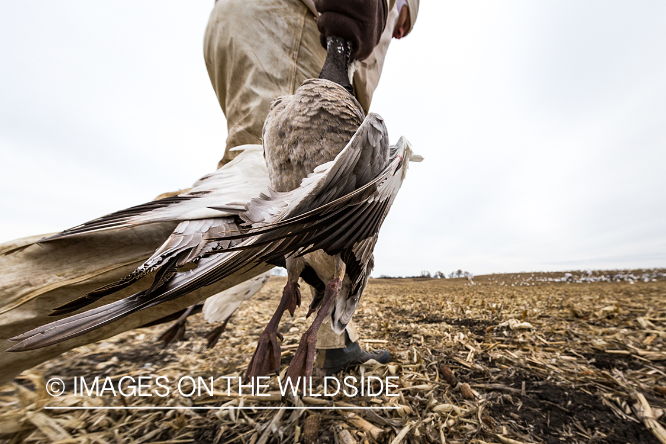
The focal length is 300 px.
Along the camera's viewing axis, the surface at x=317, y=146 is 593mm out.
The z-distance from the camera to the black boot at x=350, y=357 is 1070mm.
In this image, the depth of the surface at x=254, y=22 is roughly 851mm.
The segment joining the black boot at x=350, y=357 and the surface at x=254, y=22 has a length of 1110mm.
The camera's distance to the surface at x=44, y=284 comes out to 574mm.
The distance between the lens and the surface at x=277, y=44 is 882mm.
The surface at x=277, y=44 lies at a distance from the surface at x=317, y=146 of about 491mm.
